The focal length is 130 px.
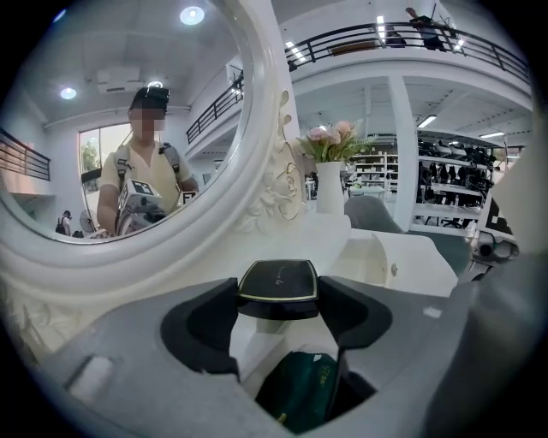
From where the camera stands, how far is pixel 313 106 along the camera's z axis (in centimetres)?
250.6

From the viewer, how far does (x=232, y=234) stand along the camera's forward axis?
0.601 ft

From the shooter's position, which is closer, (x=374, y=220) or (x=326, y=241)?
(x=326, y=241)

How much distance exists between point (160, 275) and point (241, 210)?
12.6 cm

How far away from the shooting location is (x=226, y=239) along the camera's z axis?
17.5 cm

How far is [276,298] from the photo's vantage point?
87 mm

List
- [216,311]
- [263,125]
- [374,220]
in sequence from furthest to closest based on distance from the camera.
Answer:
[374,220]
[263,125]
[216,311]

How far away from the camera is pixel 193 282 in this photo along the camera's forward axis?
13.3 centimetres

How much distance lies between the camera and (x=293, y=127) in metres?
0.338

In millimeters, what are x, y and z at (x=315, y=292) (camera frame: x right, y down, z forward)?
(31, 59, 90)

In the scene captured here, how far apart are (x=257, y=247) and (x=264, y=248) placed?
1.6cm

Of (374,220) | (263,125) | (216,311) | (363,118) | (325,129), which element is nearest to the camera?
(216,311)

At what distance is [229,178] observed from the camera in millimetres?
163

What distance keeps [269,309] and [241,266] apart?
12.4cm

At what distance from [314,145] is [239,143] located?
0.221 meters

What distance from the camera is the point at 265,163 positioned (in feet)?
0.693

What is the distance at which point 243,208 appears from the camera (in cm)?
18.5

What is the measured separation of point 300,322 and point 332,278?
0.472 ft

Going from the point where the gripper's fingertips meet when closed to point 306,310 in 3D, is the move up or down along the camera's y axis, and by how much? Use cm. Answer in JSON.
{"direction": "down", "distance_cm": 2.0}

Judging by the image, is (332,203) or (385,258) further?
(332,203)

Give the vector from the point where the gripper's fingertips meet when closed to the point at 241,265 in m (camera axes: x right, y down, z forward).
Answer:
(-0.064, 0.026, 0.087)

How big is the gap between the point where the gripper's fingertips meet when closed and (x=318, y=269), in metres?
0.082

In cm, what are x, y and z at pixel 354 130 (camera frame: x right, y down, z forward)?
(22.6, -25.0, 30.0)

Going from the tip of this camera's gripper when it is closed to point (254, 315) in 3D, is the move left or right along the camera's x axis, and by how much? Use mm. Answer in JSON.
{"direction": "left", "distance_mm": 25}

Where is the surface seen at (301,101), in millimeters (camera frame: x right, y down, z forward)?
(568, -2524, 2242)

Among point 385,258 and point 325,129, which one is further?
point 325,129

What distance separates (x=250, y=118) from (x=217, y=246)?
0.224 m
